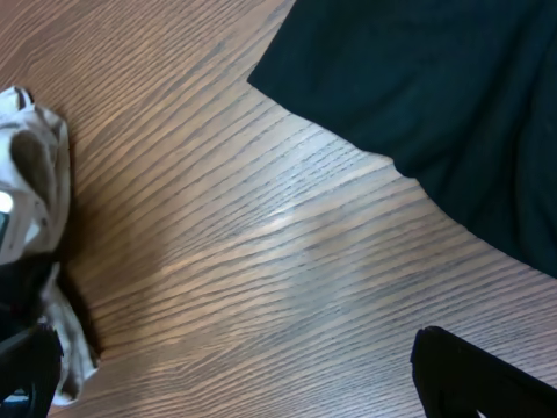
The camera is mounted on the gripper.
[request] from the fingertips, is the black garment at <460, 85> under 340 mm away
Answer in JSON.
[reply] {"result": true}
